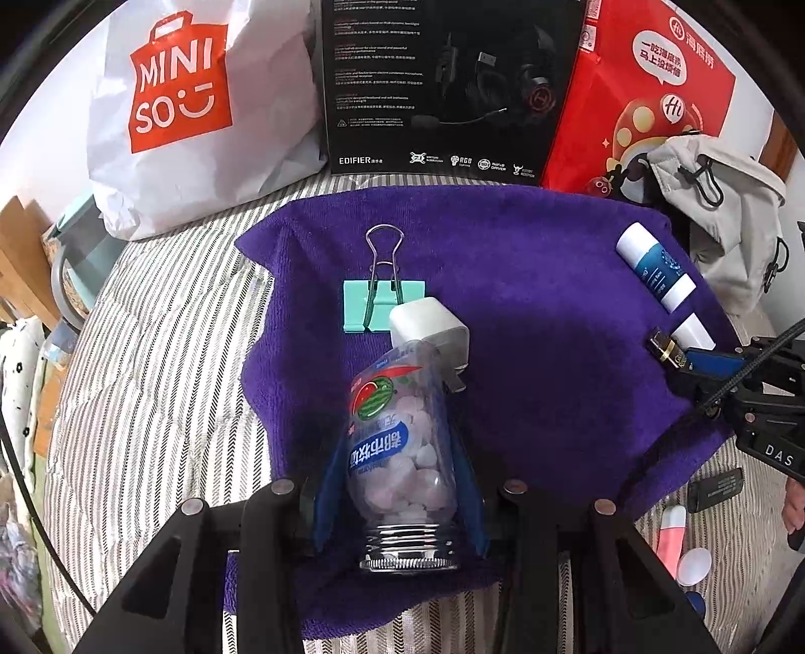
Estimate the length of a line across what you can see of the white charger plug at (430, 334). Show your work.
Physical size ≈ 4.2 cm
Endpoints: (394, 307), (467, 363)
Apparent size = √((467 - 394)² + (363 - 307)²) = 92 px
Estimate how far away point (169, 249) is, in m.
0.21
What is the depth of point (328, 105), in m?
0.19
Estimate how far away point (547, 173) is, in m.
0.25
